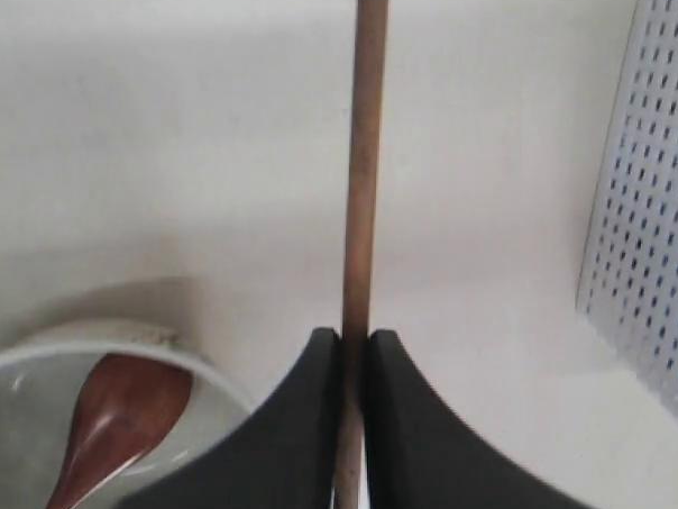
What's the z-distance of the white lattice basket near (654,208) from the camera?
22.0 cm

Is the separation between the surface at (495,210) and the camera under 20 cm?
no

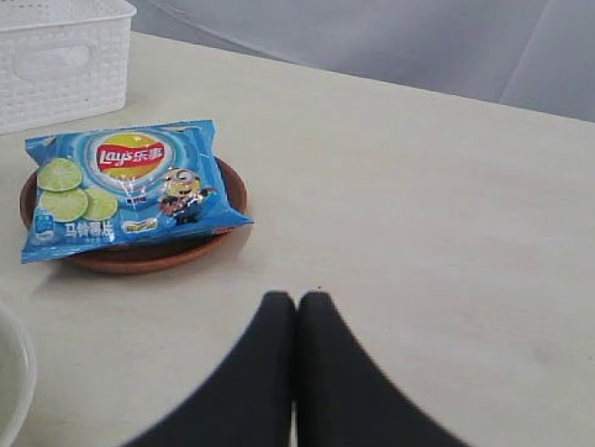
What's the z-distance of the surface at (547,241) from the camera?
47.8 cm

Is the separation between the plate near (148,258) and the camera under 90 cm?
yes

